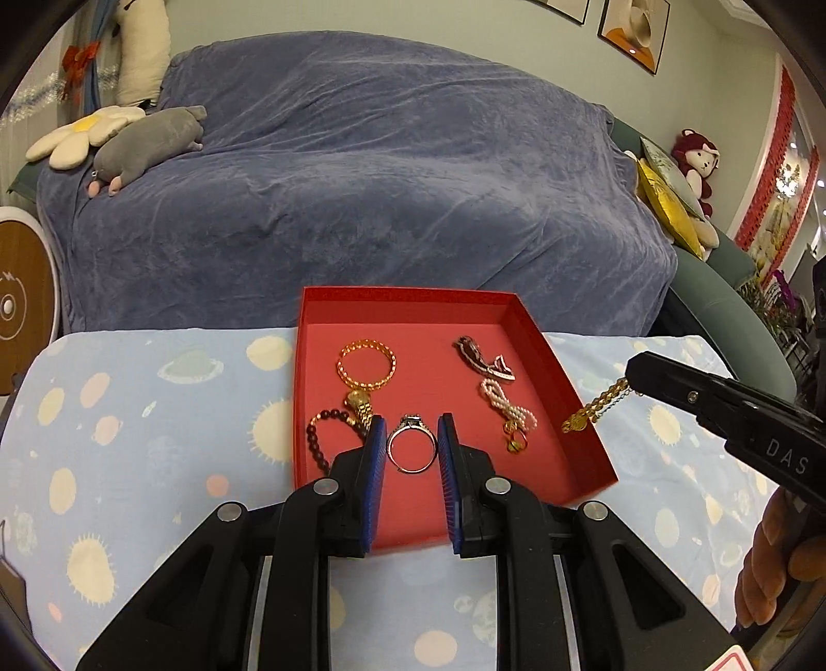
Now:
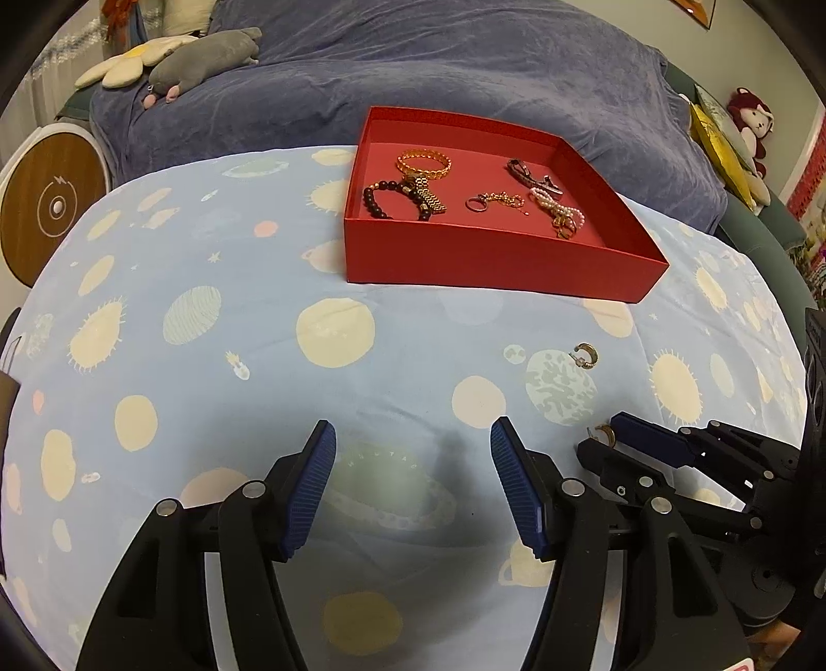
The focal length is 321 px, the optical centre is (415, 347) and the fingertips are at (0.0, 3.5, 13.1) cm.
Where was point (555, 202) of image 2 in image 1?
[506, 401]
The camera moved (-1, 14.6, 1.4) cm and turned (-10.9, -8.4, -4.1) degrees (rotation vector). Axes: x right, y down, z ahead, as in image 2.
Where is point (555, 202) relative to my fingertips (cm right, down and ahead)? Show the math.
Match in image 1: (506, 401)
Lens distortion: too large to triangulate
Estimated depth ≈ 26.9 cm
Right of the camera ≈ 13.7 cm
Down from the camera ≈ -14.2 cm
Offset = (right, down, depth) - fingertips = (13.7, -14.2, 26.9) - (0.0, 3.5, 13.1) = (13.7, -17.7, 13.8) cm
Between the fingers? no
